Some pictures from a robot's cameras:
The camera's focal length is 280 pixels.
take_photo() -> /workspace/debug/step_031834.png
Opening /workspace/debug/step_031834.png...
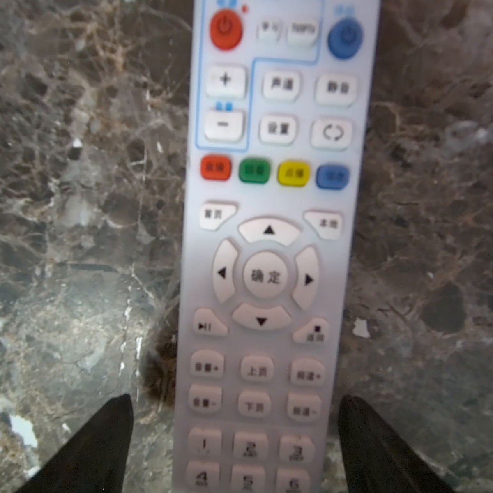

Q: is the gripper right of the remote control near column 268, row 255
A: no
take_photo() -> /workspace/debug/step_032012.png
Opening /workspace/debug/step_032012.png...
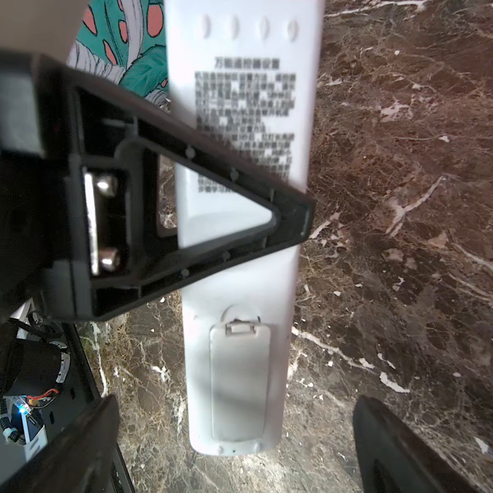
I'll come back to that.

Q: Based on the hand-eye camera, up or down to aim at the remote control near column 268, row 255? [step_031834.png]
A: up
